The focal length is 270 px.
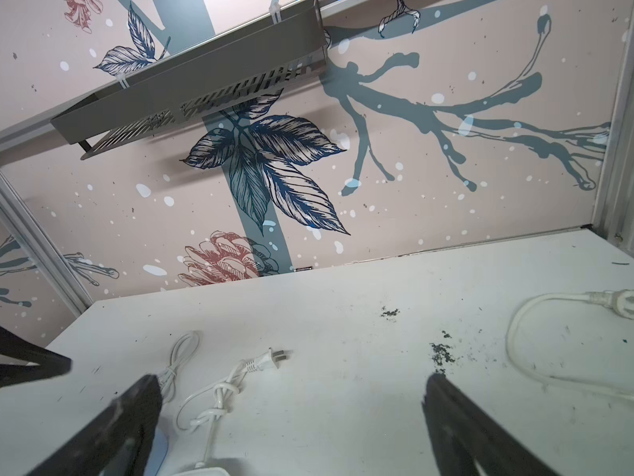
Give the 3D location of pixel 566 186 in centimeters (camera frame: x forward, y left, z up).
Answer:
(49.4, -42.1, 8.3)

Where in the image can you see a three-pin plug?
[631, 305]

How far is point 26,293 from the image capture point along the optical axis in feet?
1.981

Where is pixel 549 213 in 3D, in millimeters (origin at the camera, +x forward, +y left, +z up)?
(517, -412, 42)

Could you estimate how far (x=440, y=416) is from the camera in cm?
8.8

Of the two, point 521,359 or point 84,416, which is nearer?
point 521,359

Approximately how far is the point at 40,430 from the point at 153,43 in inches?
24.68

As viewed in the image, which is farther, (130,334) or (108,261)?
(108,261)

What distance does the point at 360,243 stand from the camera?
0.580m

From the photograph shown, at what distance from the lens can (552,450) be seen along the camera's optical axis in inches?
10.17

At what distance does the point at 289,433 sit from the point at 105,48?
65.8 cm

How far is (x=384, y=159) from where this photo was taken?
0.503 m

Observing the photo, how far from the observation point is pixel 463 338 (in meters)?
0.367

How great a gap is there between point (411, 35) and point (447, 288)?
1.216 ft

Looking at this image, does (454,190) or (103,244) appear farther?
(103,244)

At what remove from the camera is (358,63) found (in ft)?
1.439

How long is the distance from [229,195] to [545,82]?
562mm

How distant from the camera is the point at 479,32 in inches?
16.08
